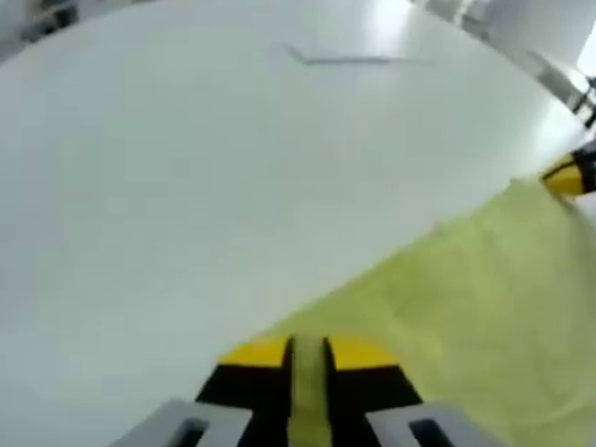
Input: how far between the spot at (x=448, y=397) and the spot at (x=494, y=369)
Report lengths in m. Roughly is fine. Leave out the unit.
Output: 0.04
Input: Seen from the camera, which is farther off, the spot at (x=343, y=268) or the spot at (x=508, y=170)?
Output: spot at (x=508, y=170)
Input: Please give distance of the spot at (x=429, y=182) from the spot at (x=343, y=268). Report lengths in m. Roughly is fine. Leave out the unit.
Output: 0.10
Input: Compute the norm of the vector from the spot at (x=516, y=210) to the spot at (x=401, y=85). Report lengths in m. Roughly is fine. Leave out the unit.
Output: 0.19
